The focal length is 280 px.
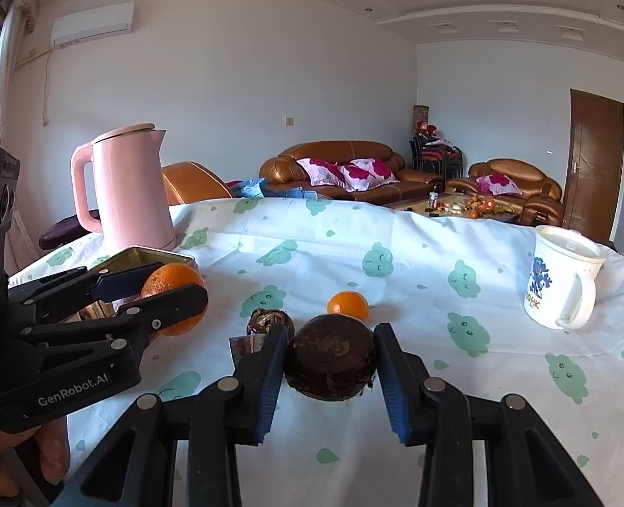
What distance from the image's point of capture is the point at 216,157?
2473 mm

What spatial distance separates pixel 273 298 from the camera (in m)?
0.314

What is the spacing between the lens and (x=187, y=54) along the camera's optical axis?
1.909 meters

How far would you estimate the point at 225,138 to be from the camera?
2469mm

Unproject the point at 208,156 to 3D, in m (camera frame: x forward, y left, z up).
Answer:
(2.424, 0.994, 0.923)

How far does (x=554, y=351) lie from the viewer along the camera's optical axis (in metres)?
0.186

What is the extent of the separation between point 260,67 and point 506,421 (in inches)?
123.34

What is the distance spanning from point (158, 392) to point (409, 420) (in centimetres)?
20.6

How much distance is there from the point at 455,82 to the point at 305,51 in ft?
8.049

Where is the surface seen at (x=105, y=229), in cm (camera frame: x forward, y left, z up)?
(39.2, 36.6, 4.4)

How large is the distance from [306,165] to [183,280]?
2578mm

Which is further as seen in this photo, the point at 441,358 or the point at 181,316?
the point at 441,358

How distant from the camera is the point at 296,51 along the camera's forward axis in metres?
2.549

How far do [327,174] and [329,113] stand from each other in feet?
3.798

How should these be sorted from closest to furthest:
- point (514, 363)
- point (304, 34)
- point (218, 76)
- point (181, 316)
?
point (181, 316), point (514, 363), point (218, 76), point (304, 34)

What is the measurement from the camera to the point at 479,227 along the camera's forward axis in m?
0.357

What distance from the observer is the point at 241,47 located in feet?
7.180

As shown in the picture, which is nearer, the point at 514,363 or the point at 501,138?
the point at 514,363

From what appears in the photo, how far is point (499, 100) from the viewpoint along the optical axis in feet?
9.577

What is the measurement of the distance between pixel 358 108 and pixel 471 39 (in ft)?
7.686

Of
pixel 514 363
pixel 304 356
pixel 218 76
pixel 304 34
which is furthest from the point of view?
pixel 304 34

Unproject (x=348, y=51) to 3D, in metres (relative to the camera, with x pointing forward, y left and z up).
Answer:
(2.936, -0.435, 2.662)

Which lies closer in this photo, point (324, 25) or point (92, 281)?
point (92, 281)
